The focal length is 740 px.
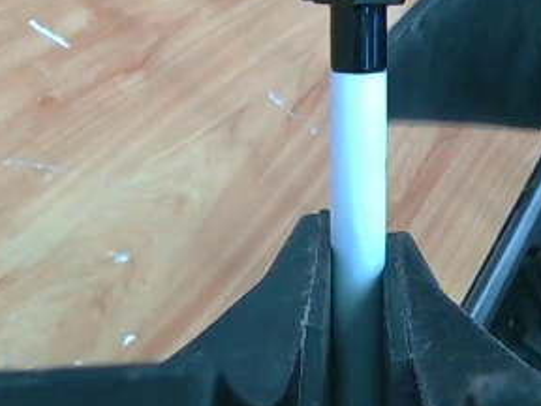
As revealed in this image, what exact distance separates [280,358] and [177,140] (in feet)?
1.191

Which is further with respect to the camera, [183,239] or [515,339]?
[515,339]

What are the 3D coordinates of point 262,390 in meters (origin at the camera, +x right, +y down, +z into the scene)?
(-0.001, 0.018, 0.073)

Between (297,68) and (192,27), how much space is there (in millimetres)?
77

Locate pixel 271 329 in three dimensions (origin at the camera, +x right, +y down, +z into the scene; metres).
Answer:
(0.000, 0.016, 0.093)

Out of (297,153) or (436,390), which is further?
(297,153)

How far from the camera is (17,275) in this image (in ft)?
1.190

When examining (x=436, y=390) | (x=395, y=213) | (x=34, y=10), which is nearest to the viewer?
(x=436, y=390)

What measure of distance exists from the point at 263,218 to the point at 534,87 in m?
0.275

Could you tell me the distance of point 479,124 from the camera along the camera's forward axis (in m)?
0.163

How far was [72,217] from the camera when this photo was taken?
1.274 ft

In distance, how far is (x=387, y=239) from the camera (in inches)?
5.17

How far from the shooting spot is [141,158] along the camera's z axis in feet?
1.384

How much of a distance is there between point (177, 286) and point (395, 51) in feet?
0.895

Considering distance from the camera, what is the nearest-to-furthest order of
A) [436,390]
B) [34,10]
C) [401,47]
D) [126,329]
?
[436,390], [401,47], [126,329], [34,10]

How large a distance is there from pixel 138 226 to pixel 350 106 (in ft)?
0.995

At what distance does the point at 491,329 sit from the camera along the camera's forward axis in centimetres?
45.8

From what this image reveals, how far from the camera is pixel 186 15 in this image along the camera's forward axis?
49.0 cm

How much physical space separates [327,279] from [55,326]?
10.54 inches

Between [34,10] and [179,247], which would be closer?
[179,247]

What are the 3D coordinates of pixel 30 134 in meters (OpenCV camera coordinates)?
(-0.124, -0.037, 0.401)

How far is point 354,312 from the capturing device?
117 millimetres

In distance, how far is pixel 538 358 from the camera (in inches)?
17.97
